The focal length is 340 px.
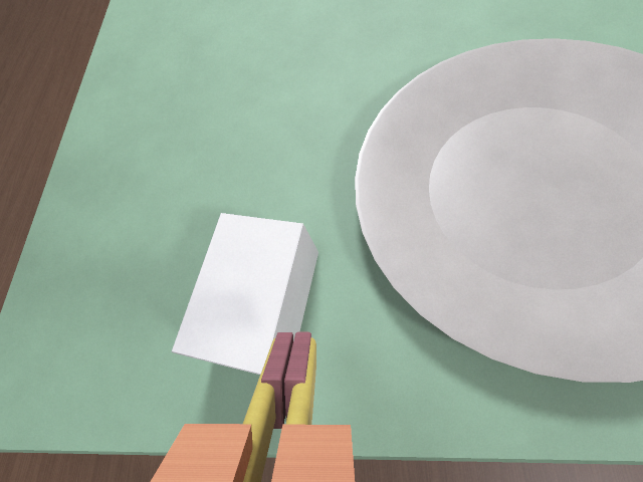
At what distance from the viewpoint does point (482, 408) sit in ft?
0.658

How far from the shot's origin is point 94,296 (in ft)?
0.915

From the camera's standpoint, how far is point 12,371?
0.267 metres

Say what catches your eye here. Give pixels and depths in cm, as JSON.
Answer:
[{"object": "plate", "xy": [517, 204], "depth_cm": 24.0}, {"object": "block", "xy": [247, 291], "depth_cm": 20.0}]

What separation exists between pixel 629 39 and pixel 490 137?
0.488 feet

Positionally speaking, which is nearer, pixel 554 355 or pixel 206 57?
pixel 554 355

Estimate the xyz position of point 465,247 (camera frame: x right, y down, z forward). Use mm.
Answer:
(99, 4, 235)

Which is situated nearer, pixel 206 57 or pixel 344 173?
pixel 344 173

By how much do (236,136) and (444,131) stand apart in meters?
0.183

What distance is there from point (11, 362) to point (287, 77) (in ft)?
1.109

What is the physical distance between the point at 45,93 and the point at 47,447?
2143 millimetres

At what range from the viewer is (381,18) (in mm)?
343

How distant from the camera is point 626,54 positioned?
0.251 metres

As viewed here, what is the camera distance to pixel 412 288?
216 mm

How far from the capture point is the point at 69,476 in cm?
100.8

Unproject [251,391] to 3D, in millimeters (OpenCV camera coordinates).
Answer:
(-47, 100, 228)

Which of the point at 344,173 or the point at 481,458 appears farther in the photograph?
the point at 344,173

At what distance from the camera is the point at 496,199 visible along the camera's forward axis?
9.60 inches
